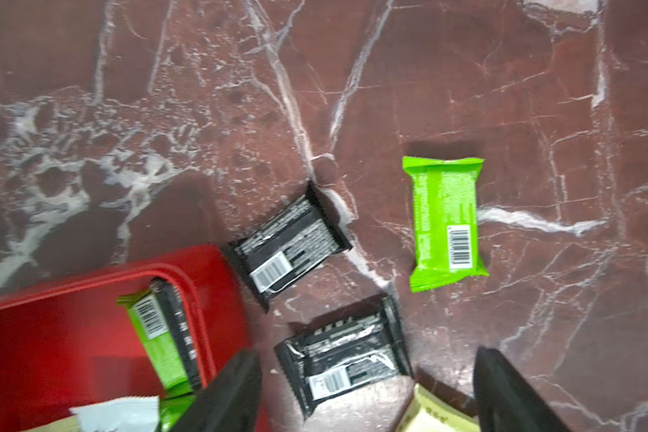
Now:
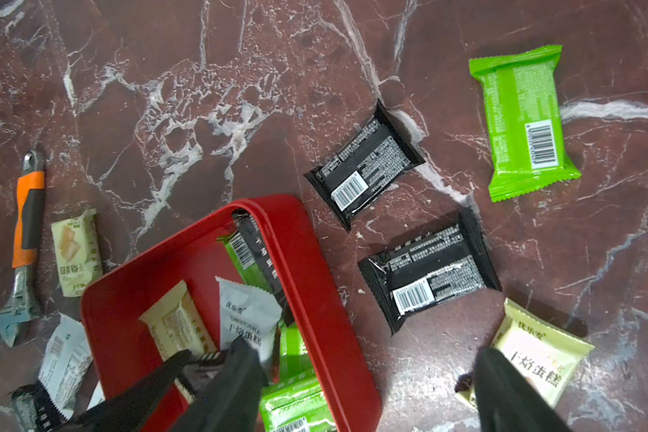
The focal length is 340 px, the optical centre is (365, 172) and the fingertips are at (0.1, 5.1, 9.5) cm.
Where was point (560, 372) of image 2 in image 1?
out of view
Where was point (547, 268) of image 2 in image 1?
[453, 354]
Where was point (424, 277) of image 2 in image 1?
[342, 364]
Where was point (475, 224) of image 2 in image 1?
[395, 311]
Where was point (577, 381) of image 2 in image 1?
out of view
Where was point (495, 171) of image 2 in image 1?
[417, 264]
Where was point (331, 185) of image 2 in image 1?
[252, 263]
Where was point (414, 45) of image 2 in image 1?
[351, 126]
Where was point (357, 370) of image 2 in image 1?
out of view
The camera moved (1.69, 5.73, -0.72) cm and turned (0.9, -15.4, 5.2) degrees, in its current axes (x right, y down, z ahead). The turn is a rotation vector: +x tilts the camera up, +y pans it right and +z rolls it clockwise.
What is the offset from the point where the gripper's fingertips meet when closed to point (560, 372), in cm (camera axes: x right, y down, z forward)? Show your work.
Same point in image 1: out of view, so can't triangulate
Estimated depth ≈ 20.6 cm
Right of the camera ≈ 11.9 cm
Down from the camera ≈ 11.4 cm
Offset = (right, down, depth) - fingertips = (11.9, 11.4, 20.6) - (0.1, 5.1, 9.5) = (11.8, 6.3, 11.1) cm
If I closed now, would that point be between the fingertips? no
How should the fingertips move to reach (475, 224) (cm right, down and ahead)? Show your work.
Same point in image 1: (395, 311)
Lens distortion: small
Corrected for the turn = (395, 311) rotated by (-0.9, 15.4, -5.2) degrees = (506, 319)
Parallax in y = 319 - 224 = 95 px
Pixels from centre = 319 - 172 = 147 px
Depth = (focal length · move down - pixels from centre · move ahead) / parallax = (340 · 5.73 - 147 · (-0.72)) / 95 = (1948.2 - (-105.84)) / 95 = 2054.04 / 95 = 21.6 cm
Right of the camera ≈ 7.1 cm
Down from the camera ≈ 3.1 cm
Offset = (right, down, depth) - fingertips = (7.1, 3.1, 21.6) - (0.1, 5.1, 9.5) = (7.0, -2.0, 12.1) cm
If I closed now, would that point be between the fingertips? no
